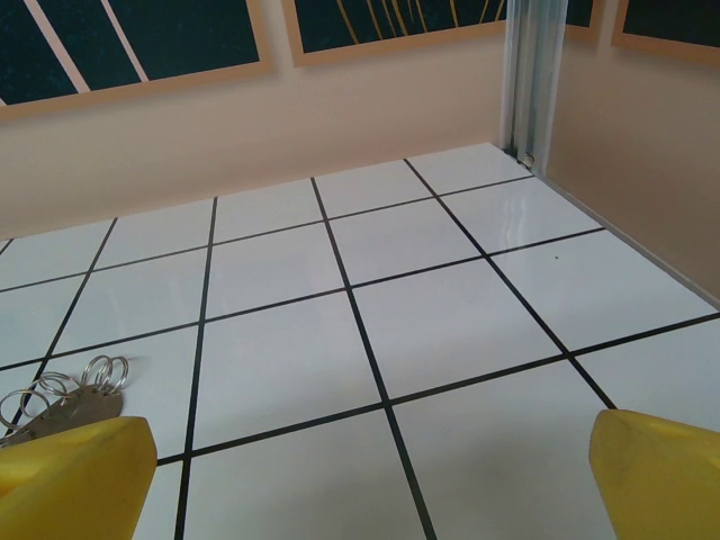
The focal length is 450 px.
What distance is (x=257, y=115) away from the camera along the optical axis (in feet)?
1.47

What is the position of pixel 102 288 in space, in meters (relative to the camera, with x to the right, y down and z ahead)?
(-0.198, 0.011, 0.341)

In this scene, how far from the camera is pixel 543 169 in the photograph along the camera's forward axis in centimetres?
48.9

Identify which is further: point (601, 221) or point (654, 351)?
point (601, 221)

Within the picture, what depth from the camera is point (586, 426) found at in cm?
19.9

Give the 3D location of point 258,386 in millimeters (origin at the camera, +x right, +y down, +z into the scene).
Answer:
(-55, 61, 243)

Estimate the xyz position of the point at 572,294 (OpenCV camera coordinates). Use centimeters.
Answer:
(13.0, 1.2, 27.1)

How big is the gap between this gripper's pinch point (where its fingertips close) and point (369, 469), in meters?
0.12

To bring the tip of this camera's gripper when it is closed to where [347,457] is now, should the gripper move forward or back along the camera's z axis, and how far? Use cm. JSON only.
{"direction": "forward", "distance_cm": 10.9}

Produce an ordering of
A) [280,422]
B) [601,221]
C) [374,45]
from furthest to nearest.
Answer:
1. [374,45]
2. [601,221]
3. [280,422]

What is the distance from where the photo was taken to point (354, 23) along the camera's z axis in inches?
16.63

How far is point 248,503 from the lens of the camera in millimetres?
190

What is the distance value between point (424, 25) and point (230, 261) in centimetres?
30.2

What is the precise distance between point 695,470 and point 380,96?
0.45m

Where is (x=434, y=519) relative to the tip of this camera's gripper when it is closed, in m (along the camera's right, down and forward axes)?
(0.028, 0.063, 0.083)

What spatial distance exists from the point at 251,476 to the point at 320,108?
367mm

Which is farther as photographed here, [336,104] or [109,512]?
[336,104]

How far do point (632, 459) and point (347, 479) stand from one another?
13.9 cm

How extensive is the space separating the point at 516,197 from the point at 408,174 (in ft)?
0.36

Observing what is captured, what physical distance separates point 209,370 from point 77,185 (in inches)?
12.29

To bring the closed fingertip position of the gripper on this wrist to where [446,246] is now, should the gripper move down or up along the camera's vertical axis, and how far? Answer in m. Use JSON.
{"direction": "up", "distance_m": 0.055}

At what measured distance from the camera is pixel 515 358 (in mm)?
237

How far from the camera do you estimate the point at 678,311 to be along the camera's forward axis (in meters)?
0.25

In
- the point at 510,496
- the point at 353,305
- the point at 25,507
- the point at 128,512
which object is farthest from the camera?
the point at 353,305

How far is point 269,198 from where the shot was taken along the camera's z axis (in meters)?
0.43

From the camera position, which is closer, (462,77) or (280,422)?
(280,422)

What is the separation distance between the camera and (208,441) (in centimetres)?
21.8
